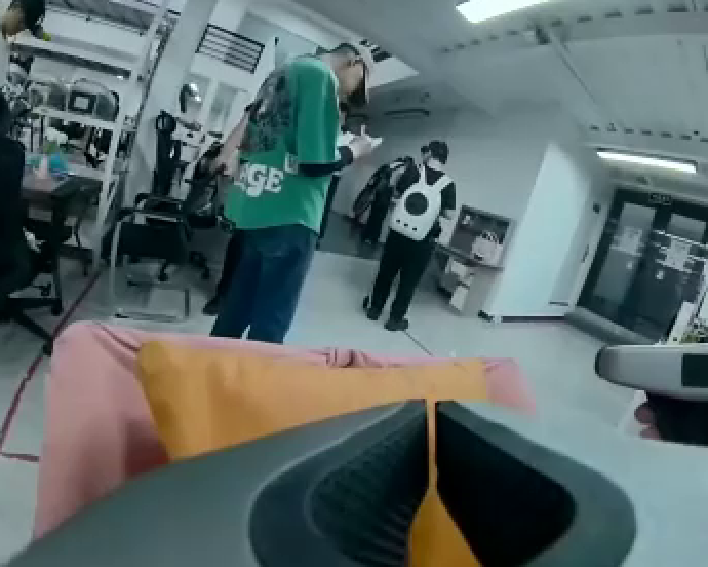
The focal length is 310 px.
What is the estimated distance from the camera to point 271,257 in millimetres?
1184

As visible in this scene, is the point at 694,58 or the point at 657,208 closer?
the point at 694,58

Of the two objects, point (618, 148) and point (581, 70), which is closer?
point (581, 70)

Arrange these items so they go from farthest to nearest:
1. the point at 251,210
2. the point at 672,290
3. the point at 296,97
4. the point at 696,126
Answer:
the point at 672,290 > the point at 696,126 > the point at 251,210 > the point at 296,97

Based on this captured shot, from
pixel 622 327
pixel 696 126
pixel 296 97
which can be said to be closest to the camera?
pixel 296 97

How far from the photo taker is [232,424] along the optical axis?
0.24m

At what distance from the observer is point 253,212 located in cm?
111.0

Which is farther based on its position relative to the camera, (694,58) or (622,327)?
(622,327)

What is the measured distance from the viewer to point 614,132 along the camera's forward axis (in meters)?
2.78

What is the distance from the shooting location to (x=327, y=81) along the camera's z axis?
0.93 m

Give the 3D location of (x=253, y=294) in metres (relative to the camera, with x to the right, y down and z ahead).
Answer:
(-0.427, 0.050, 1.341)

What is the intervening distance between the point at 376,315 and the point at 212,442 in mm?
2654

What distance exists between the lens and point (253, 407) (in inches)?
9.91

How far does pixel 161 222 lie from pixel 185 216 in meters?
0.27

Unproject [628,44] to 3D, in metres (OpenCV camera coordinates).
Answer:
(1.805, -1.672, 1.210)

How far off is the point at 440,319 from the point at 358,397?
3119 millimetres

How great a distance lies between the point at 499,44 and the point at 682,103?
191.8cm

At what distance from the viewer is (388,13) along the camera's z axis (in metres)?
2.50

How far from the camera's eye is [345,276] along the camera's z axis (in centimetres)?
371.7

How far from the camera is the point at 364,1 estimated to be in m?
2.40

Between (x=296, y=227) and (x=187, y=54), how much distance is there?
7.469 feet

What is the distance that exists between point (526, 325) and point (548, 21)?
3632 millimetres

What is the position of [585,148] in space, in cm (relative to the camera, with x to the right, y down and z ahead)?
(319.8, -190.5, 329.8)
